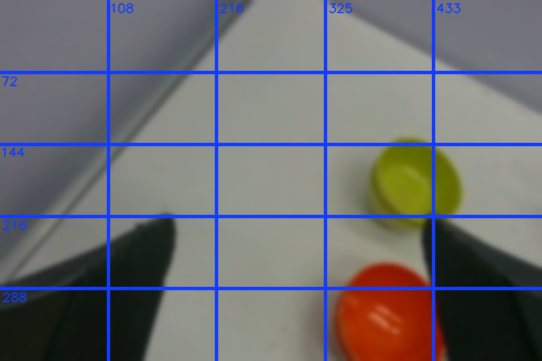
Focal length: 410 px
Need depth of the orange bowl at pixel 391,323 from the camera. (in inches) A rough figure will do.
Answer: 17
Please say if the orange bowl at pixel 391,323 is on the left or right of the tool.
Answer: right
